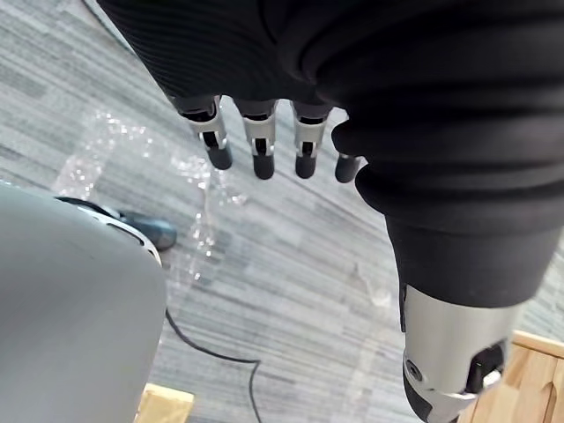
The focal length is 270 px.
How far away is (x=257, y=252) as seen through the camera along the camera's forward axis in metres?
0.634

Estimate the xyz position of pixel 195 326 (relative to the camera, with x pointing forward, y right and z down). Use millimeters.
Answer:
(574, -200, 230)

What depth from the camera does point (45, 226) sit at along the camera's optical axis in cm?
10.2

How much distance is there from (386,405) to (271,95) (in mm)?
956

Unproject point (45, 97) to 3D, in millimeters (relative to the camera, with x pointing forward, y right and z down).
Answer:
(482, -441, -222)

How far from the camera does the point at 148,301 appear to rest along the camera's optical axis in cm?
15.0

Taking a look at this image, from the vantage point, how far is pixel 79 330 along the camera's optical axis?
10.7 cm

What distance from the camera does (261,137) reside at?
0.166 metres

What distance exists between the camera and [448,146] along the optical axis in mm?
44

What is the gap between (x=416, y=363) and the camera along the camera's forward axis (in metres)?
0.082

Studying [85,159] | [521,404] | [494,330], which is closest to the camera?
[494,330]

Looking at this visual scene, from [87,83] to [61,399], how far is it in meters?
0.601

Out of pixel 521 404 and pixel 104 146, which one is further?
pixel 521 404

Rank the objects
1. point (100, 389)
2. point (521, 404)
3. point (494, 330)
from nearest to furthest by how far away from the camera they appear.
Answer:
point (494, 330) < point (100, 389) < point (521, 404)

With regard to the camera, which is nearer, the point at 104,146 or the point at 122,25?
the point at 122,25

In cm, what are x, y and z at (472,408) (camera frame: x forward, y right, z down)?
(75.7, 52.9, 54.1)

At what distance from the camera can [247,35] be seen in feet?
0.221

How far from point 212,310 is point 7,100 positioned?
539 millimetres

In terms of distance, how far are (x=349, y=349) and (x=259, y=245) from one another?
1.288ft

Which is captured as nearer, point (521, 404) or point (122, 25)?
point (122, 25)

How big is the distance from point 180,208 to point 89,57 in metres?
0.329

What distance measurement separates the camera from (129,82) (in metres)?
0.535

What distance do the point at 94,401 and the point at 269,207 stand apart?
542 mm
